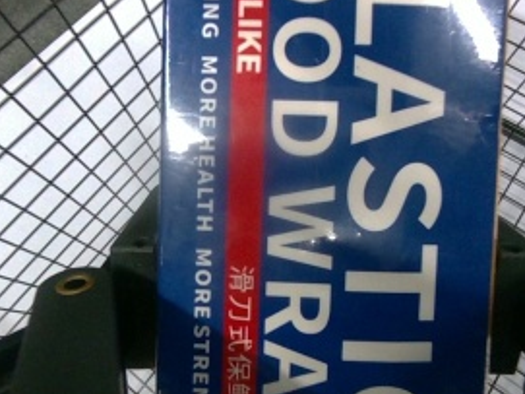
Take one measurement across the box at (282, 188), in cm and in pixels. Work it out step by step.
Actual span ≈ 4.6 cm
Edges: (161, 186), (494, 193)
Apparent span = √((494 - 161)² + (193 - 186)²) = 333 px
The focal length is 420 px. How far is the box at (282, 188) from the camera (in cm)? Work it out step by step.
Depth = focal length × actual span / apparent span = 420 × 4.6 / 333 = 5.8 cm
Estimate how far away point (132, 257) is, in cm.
7.1
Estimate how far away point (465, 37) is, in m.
0.057
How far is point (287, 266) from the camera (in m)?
0.058
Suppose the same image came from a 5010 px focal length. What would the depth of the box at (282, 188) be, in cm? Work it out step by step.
Depth = focal length × actual span / apparent span = 5010 × 4.6 / 333 = 69.2 cm
